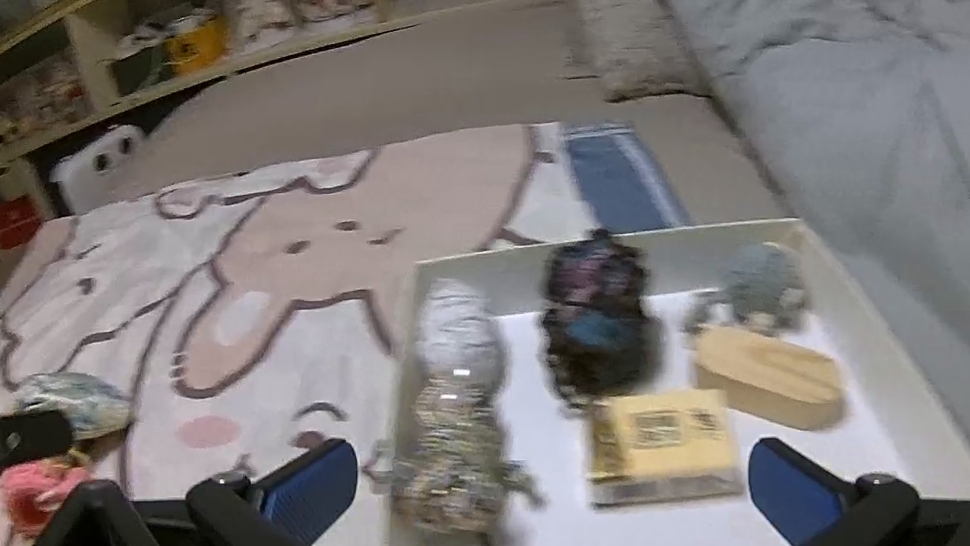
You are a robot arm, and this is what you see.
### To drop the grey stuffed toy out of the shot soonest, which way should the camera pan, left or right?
Left.

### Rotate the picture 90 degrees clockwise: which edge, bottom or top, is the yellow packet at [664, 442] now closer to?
Bottom.

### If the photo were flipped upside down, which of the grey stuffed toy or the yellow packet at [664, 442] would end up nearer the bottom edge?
The grey stuffed toy.

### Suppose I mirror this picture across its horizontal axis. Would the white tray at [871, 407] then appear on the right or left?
Right.

